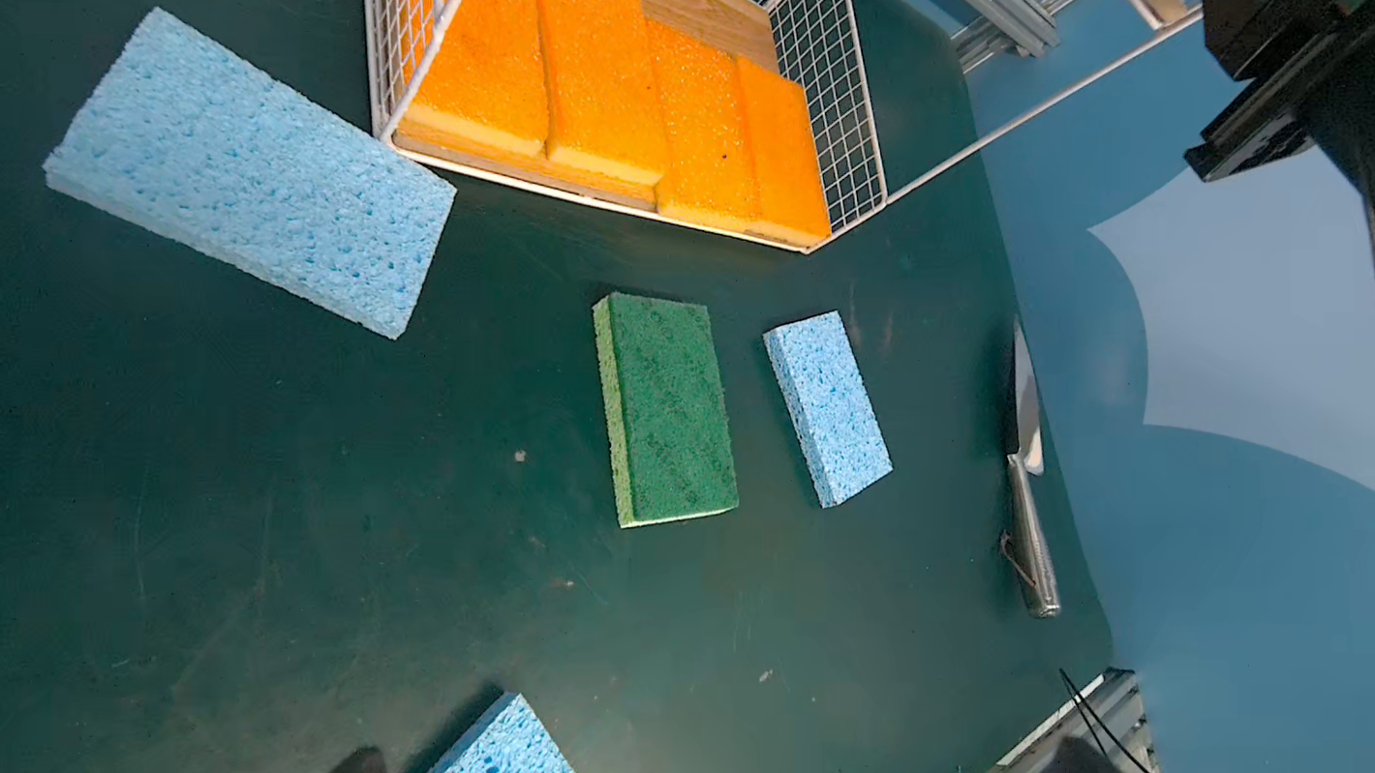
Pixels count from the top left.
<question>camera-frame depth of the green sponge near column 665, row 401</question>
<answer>about 0.348 m</answer>
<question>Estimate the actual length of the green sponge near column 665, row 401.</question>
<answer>about 0.111 m</answer>
